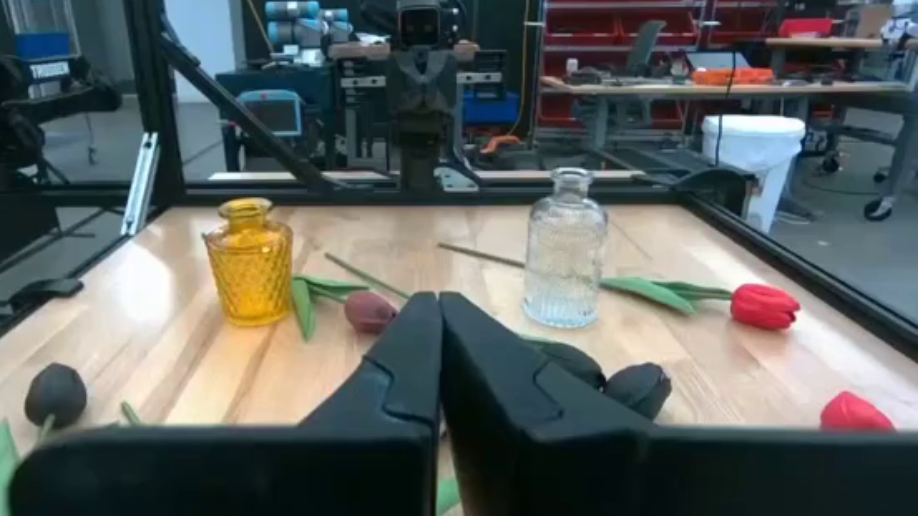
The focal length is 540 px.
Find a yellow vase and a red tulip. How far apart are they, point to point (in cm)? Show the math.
Yellow vase: pixel (248, 244), depth ≈ 43.6 cm
Red tulip: pixel (764, 307), depth ≈ 43.2 cm
Difference in the image plane ≈ 42.2 cm
Depth difference = 43.6 - 43.2 = 0.4 cm
Total distance = sqrt(difference in the image plane^2 + depth difference^2) = sqrt(42.2^2 + 0.4^2) = 42.2 cm
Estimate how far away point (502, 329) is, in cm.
8.6
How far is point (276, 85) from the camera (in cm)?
263.0
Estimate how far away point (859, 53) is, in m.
3.264
